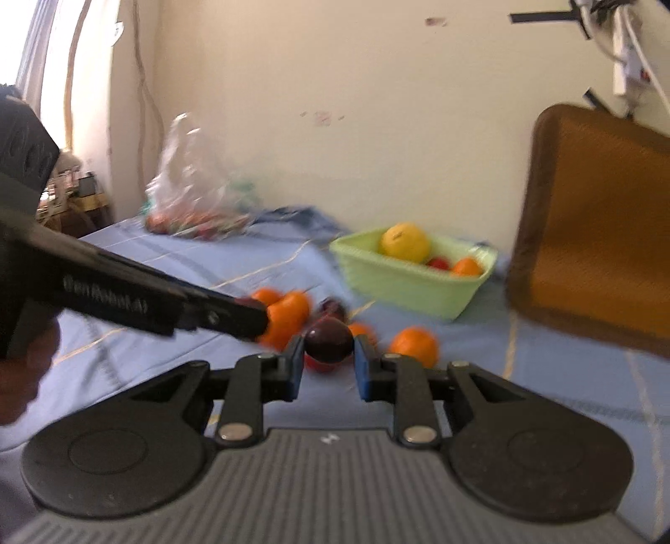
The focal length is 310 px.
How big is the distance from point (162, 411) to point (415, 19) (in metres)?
0.54

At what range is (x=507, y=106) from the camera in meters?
0.34

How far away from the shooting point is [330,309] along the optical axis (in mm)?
273

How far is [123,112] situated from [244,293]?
2.341 feet

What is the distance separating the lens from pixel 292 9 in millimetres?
435

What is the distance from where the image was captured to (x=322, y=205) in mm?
558

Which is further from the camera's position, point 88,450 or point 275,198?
point 275,198

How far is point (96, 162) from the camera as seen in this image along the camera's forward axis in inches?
27.60

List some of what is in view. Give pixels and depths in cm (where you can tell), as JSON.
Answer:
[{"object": "green basket", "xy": [402, 287], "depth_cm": 30.0}, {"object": "oranges", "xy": [289, 315], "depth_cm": 24.2}, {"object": "clear plastic bag", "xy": [189, 184]}]

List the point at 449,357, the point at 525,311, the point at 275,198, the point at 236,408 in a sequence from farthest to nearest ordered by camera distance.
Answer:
1. the point at 275,198
2. the point at 525,311
3. the point at 449,357
4. the point at 236,408

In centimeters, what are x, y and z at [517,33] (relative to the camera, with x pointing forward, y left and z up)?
(28.4, -27.3, 33.7)

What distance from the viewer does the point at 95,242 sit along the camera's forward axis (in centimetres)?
48.8

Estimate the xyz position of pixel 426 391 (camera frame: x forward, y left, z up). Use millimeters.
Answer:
(76, -27, -33)

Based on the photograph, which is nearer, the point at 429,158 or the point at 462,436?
the point at 462,436

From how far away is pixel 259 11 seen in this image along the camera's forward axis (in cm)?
46.4

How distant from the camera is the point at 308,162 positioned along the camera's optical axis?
541mm

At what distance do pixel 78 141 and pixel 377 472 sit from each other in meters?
1.22

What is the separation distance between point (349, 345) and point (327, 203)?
443mm
